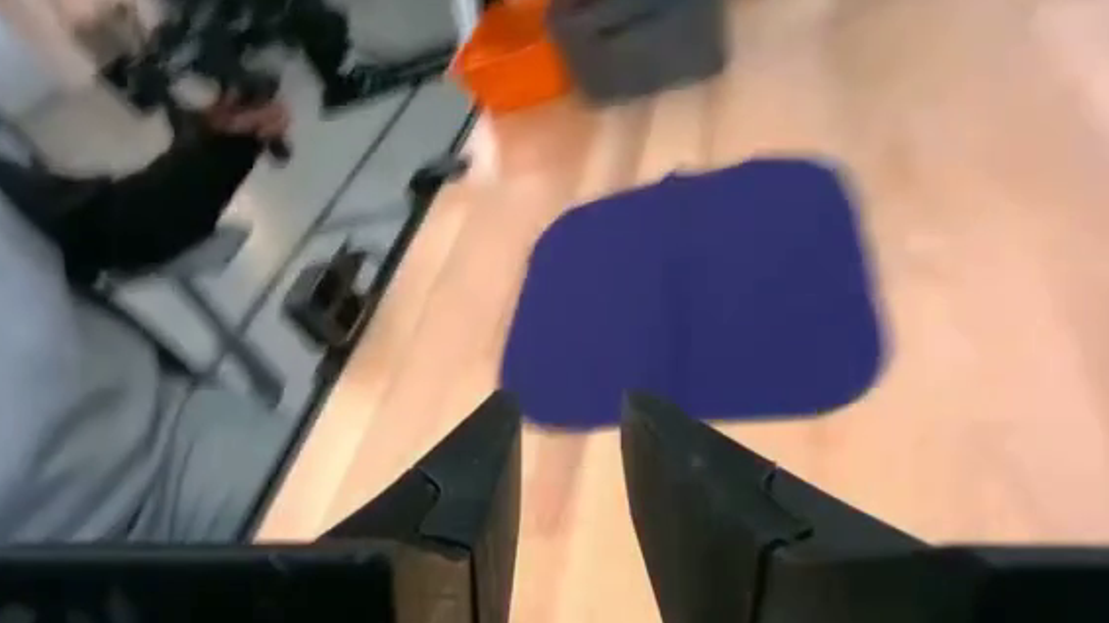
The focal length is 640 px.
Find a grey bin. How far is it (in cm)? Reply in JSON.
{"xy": [635, 14], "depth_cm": 46.0}
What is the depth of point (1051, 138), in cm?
30.5
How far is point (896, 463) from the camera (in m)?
0.229
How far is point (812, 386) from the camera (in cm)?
26.5
